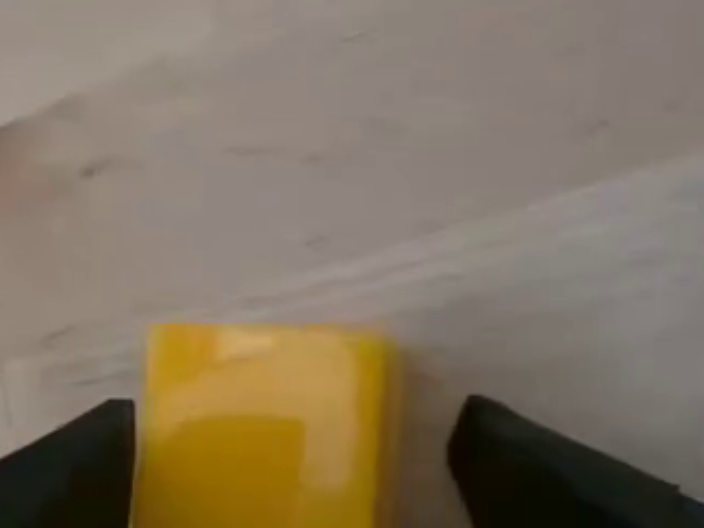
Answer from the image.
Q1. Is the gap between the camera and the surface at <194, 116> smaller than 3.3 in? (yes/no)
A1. no

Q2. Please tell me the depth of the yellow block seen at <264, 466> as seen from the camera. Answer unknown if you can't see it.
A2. approximately 3.6 in

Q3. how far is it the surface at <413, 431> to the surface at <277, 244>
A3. approximately 1.5 in

